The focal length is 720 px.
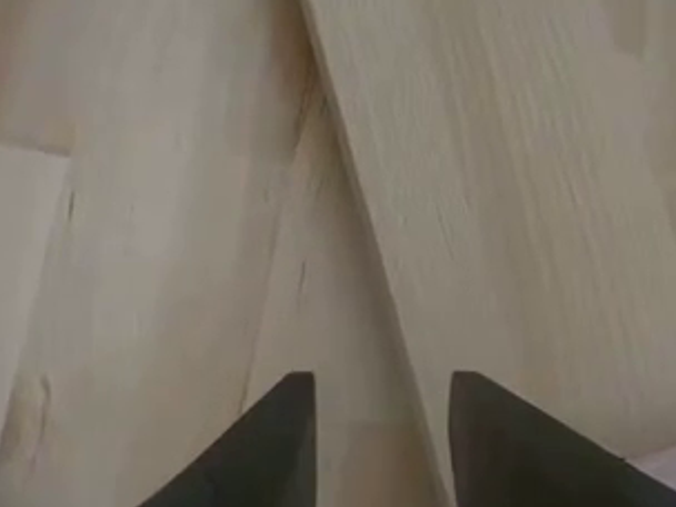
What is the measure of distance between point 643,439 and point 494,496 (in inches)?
8.76

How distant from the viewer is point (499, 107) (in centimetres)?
28.5

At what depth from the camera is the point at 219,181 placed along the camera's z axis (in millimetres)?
312

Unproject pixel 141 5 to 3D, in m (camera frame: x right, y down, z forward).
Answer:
(-0.087, -0.109, 0.316)

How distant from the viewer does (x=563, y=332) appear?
0.914 ft

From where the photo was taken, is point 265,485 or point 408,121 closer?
point 265,485

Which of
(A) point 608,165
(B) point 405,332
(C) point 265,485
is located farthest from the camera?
(A) point 608,165

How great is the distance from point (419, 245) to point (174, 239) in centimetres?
10.5

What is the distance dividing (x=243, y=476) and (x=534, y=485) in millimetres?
30

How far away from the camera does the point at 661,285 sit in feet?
0.951

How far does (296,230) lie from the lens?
316 millimetres

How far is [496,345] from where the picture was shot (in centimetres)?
27.3

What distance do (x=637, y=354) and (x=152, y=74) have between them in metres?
0.232

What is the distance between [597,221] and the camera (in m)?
0.288

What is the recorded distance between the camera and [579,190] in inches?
11.33

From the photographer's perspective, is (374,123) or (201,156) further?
(201,156)

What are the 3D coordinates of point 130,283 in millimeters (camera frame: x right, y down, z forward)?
(-87, 13, 299)

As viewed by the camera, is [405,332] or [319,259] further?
[319,259]

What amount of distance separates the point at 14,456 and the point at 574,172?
0.818ft

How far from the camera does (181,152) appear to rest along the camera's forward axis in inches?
12.23

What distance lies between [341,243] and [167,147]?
3.37 inches

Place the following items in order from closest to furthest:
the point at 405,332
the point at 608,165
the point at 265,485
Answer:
the point at 265,485 → the point at 405,332 → the point at 608,165

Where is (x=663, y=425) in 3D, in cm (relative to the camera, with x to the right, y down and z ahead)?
(12.7, 6.8, 28.2)
